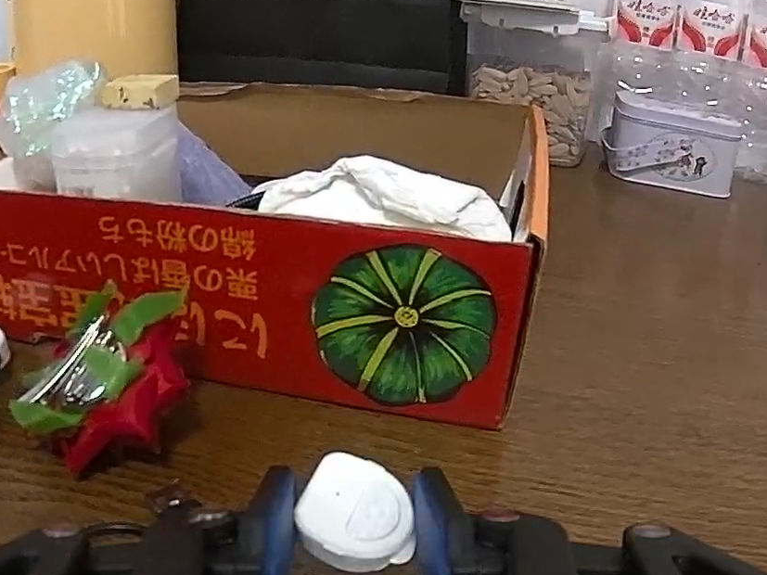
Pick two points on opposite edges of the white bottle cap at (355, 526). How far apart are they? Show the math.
Actual size ≈ 2.1 cm
Opposite edges: (334, 567), (386, 469)
Apparent size = √((386 - 334)² + (567 - 469)²) = 111 px
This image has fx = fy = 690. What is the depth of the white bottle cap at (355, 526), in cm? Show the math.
Depth = focal length × actual size / apparent size = 690 × 2.1 / 111 = 13.1 cm
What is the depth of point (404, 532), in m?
0.12
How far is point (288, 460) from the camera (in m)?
0.22
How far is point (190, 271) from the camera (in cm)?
23.0
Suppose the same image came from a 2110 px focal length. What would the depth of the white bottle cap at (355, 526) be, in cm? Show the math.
Depth = focal length × actual size / apparent size = 2110 × 2.1 / 111 = 39.9 cm
